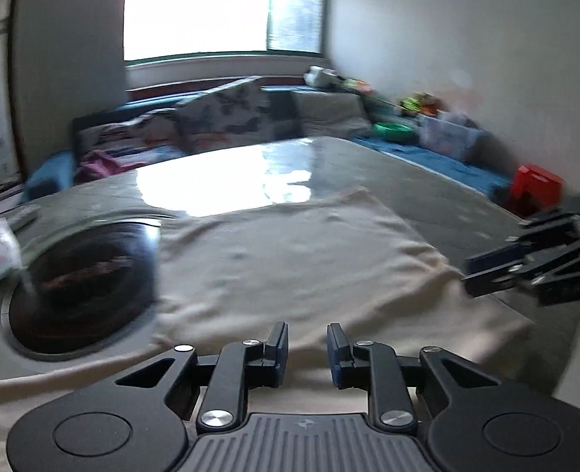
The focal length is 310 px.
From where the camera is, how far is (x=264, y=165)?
1.886 ft

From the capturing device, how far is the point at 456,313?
230 mm

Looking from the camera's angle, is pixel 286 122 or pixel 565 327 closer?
pixel 565 327

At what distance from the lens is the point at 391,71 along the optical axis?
7.602 ft

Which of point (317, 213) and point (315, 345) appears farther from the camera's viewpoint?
point (317, 213)

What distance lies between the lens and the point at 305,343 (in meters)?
0.20

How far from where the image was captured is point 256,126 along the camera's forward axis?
6.379ft

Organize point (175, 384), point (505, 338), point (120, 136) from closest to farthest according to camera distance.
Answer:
point (175, 384), point (505, 338), point (120, 136)

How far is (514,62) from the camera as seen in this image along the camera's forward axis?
1391 millimetres

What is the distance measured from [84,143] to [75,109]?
0.991 ft

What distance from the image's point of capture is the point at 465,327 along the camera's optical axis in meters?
0.21

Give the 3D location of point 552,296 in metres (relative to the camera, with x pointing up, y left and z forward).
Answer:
(-0.035, -0.167, 0.141)

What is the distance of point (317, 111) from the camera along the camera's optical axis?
2.17m

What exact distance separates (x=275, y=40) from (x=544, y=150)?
8.444 ft

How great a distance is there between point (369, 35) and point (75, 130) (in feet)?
8.25

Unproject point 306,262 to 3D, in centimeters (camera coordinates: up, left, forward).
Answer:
(-2.5, -1.6, 29.9)

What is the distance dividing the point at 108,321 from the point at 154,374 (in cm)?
19.2

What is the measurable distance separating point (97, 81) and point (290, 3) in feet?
6.88

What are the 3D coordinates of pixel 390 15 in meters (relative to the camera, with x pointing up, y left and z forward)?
(1.945, -0.835, 2.085)

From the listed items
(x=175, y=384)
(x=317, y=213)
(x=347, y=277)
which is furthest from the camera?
(x=317, y=213)

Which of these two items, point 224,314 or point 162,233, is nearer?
point 224,314

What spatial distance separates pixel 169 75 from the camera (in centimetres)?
219.8

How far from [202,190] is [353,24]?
2.92 meters
